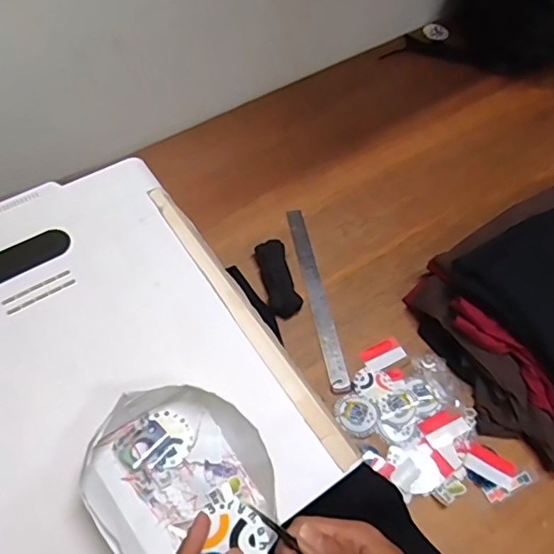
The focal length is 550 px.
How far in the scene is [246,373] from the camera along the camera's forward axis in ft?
1.995

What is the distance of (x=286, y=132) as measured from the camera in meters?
1.049

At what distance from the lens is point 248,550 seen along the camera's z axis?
37.5 centimetres

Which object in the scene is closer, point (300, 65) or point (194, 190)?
point (194, 190)

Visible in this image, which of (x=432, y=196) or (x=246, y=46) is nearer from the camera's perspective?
(x=432, y=196)

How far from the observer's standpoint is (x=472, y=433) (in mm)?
772

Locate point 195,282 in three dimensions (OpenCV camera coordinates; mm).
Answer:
(-98, 6, 663)

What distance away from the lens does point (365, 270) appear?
917 mm

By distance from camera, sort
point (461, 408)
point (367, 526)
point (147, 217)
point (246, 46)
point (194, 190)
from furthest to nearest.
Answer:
point (246, 46), point (194, 190), point (461, 408), point (147, 217), point (367, 526)

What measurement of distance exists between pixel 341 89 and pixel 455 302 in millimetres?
531

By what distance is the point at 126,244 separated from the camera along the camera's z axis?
0.685 m

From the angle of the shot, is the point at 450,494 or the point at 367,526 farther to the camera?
the point at 450,494

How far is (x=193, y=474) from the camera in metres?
0.551

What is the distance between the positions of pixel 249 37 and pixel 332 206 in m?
0.485

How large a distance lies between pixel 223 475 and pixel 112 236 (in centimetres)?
32.2

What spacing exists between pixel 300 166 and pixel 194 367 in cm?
54.0

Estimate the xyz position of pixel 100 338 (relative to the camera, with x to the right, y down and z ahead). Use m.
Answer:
(-0.202, 0.071, 0.628)

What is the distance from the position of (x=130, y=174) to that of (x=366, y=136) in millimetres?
484

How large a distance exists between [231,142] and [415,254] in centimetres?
39.6

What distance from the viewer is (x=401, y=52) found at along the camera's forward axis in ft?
3.909

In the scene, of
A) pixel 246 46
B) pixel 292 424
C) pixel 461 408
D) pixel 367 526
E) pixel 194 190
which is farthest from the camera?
pixel 246 46

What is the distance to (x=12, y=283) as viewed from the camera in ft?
2.154

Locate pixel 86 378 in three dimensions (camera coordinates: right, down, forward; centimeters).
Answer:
(-21.0, 11.2, 60.7)
